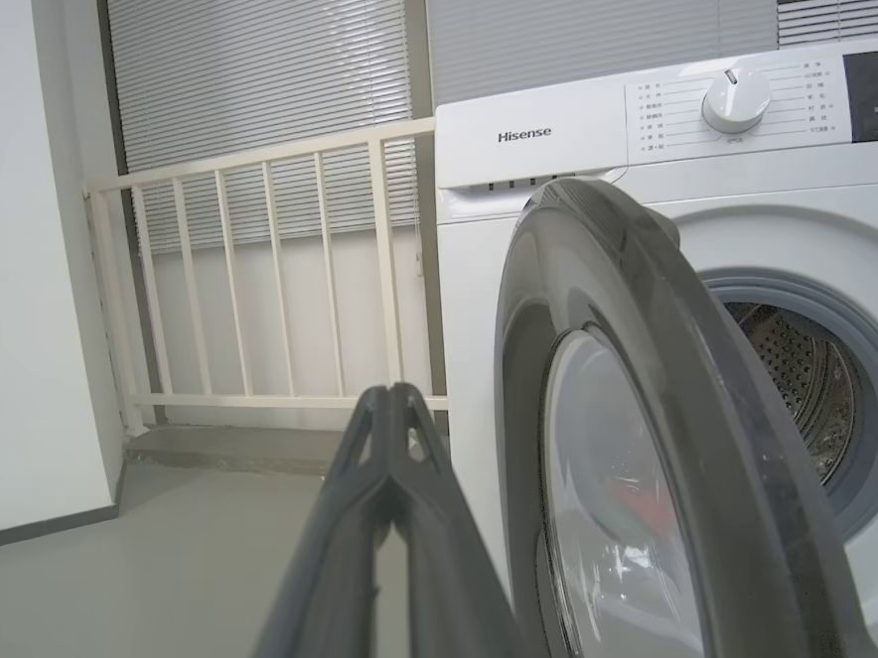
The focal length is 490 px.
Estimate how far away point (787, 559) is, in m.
0.106
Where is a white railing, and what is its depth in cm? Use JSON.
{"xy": [371, 136], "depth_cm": 106.6}
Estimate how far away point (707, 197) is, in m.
0.445
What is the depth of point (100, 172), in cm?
137.4
